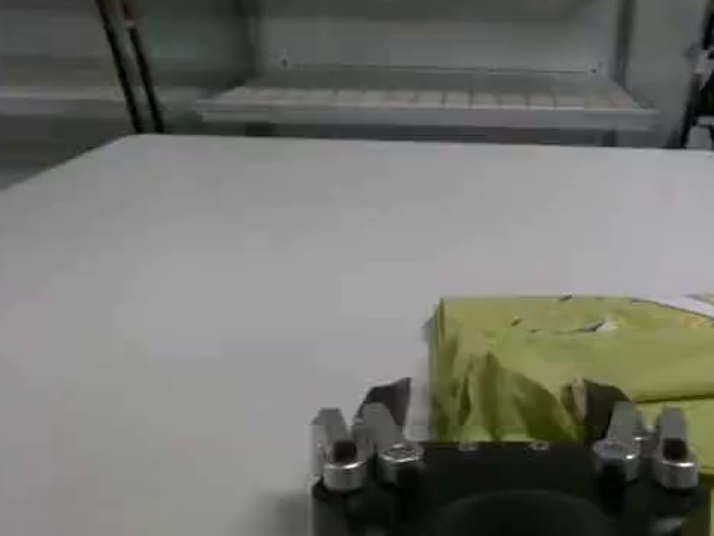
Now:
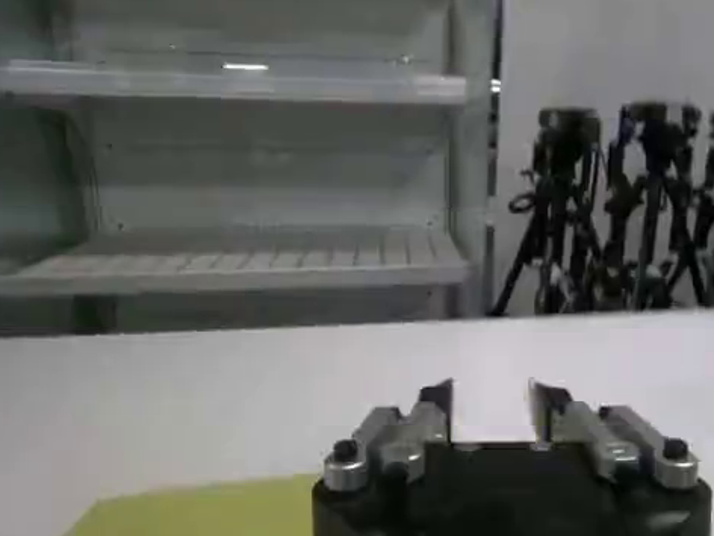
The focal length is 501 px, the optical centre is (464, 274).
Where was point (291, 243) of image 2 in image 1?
[453, 83]
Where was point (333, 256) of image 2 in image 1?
[503, 97]
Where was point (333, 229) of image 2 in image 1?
[491, 72]
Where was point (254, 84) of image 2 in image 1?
out of view
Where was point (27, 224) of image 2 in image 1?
[211, 54]
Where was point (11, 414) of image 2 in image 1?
[324, 194]
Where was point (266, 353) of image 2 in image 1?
[525, 164]
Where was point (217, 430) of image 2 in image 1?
[525, 221]
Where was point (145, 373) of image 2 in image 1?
[419, 172]
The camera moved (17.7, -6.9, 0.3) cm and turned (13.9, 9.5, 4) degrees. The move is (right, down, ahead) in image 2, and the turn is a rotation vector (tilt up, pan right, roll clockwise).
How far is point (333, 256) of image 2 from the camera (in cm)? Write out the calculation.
In image 1: (503, 97)
Lens distortion: small
Without the rotation = (503, 97) rotated by (-13.9, -9.5, -4) degrees = (412, 226)
Shift in x = 412 − 333 = 79 px
Pixels from centre = 412 − 464 = -52 px
Depth = (focal length × move right − pixels from centre × move ahead) / shift = (501 × 17.7 − (-52) × 0.3) / 79 = (8867.7 − (-15.6)) / 79 = 8883.3 / 79 = 112.4 cm
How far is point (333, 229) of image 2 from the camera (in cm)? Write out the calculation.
In image 1: (491, 72)
Lens distortion: small
Without the rotation = (491, 72) rotated by (-13.9, -9.5, -4) degrees = (399, 204)
Shift in x = 399 − 333 = 66 px
Pixels from centre = 399 − 464 = -65 px
Depth = (focal length × move right − pixels from centre × move ahead) / shift = (501 × 17.7 − (-65) × 0.3) / 66 = (8867.7 − (-19.5)) / 66 = 8887.2 / 66 = 134.7 cm
